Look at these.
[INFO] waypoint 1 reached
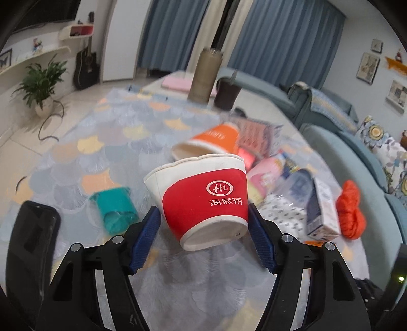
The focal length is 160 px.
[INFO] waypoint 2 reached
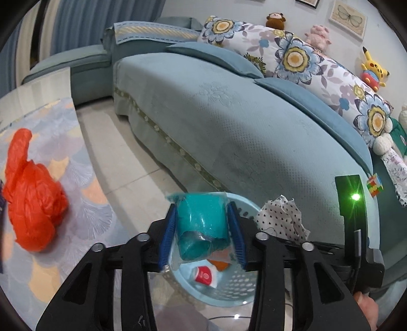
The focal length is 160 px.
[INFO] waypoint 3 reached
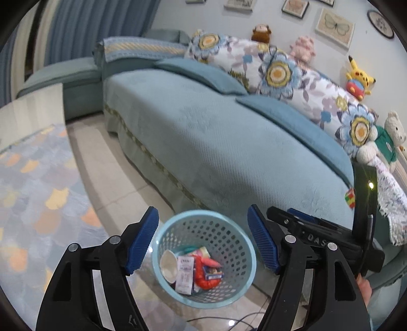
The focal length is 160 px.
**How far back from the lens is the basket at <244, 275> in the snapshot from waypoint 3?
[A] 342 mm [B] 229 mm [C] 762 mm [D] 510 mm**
[A] 342 mm

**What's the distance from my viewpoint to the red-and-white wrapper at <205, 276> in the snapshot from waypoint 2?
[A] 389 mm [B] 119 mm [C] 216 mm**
[A] 389 mm

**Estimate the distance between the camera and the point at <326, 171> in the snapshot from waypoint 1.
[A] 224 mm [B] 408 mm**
[B] 408 mm

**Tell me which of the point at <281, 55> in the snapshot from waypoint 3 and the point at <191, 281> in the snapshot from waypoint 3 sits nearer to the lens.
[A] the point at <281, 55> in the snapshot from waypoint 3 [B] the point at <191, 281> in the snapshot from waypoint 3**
[B] the point at <191, 281> in the snapshot from waypoint 3

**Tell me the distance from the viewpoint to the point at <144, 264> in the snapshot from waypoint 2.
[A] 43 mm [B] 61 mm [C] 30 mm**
[B] 61 mm

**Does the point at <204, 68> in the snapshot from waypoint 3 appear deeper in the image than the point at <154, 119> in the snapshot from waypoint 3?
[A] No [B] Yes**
[B] Yes

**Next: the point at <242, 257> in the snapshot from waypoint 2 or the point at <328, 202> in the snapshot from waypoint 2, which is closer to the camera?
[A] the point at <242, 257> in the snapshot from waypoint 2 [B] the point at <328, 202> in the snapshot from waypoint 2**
[A] the point at <242, 257> in the snapshot from waypoint 2

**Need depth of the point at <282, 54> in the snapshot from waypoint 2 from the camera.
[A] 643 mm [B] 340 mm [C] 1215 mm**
[A] 643 mm

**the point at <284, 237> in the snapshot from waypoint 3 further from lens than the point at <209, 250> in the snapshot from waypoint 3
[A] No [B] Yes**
[A] No

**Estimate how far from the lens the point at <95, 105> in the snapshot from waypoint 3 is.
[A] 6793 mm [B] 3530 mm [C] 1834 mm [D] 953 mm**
[D] 953 mm

